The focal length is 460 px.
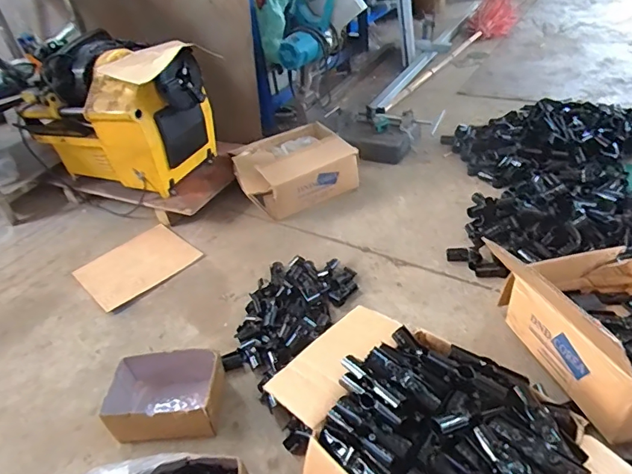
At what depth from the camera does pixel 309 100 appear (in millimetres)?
1801

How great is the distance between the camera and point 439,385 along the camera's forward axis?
0.75 metres

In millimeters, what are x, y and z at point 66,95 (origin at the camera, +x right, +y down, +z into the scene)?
(-789, -446, 1461)

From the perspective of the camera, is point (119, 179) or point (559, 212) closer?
point (559, 212)

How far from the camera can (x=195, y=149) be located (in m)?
1.56

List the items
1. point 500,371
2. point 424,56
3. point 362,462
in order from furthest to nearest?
point 424,56 → point 500,371 → point 362,462

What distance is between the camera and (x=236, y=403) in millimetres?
966

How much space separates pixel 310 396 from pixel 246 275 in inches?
21.58

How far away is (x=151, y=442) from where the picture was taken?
2.946ft

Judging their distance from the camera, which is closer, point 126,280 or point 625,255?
point 625,255

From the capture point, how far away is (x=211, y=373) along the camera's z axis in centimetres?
93.3

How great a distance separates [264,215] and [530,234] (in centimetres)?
76.9

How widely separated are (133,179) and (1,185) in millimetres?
593

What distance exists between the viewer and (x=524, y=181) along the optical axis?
142.9 cm

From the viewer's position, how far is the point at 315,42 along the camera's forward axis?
1.67m

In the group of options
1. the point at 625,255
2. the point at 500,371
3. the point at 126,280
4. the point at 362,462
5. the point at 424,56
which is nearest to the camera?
the point at 362,462

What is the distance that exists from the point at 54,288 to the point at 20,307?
0.10 meters

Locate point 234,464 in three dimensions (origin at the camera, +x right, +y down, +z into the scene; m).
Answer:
(-0.140, 0.391, 0.793)

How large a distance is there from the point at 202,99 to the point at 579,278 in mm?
1156

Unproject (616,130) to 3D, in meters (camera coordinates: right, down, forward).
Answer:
(1.014, -0.361, 1.562)

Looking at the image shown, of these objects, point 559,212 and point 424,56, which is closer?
point 559,212

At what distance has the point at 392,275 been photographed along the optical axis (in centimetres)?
120.4

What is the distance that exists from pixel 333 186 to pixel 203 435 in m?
0.84
